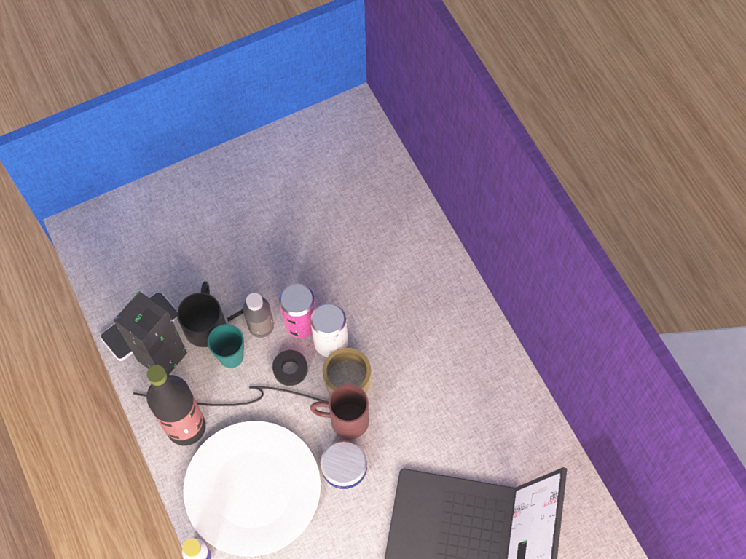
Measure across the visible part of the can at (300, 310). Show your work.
Real size ≈ 6.3 cm
Endpoints: (281, 313), (315, 308)
Size in pixels = √((315 − 281)² + (313 − 308)²) = 34 px
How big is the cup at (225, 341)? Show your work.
Real size ≈ 8.1 cm
Endpoints: (225, 324), (225, 367)
Size in pixels = 367 − 324 = 43 px
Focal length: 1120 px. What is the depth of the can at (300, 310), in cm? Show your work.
Distance from the camera = focal length × real size ÷ size in pixels = 1120 × 6.3 ÷ 34 = 207.5 cm
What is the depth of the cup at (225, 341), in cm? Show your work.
Distance from the camera = focal length × real size ÷ size in pixels = 1120 × 8.1 ÷ 43 = 211.0 cm
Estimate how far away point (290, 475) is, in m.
2.071
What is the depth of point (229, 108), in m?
2.271
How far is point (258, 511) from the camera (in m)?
2.045
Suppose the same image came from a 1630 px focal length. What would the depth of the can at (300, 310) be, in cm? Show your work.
Distance from the camera = focal length × real size ÷ size in pixels = 1630 × 6.3 ÷ 34 = 302.0 cm
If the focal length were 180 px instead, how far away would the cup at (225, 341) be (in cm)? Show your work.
Distance from the camera = focal length × real size ÷ size in pixels = 180 × 8.1 ÷ 43 = 33.9 cm
